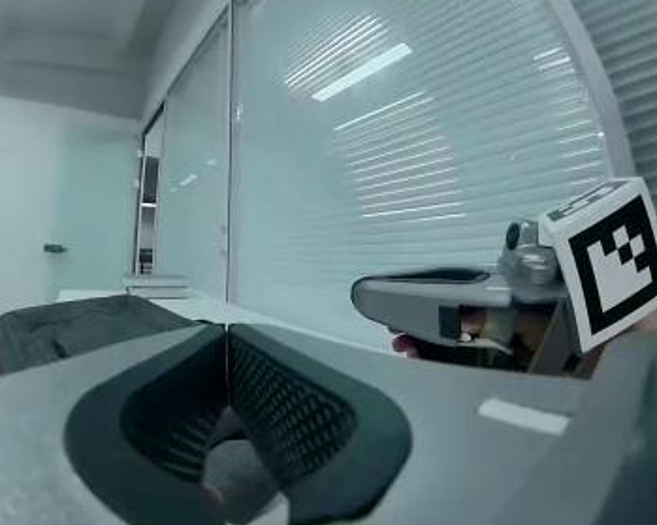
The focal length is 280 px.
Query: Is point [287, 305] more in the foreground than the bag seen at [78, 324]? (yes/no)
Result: no
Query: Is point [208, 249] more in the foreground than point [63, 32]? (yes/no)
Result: yes
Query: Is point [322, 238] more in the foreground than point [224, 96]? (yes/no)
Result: yes
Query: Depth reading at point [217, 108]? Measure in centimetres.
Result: Around 115.4 centimetres.
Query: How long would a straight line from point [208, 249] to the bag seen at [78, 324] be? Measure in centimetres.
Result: It's about 83.1 centimetres.
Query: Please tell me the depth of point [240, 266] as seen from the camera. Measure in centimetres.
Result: Depth: 103.8 centimetres.
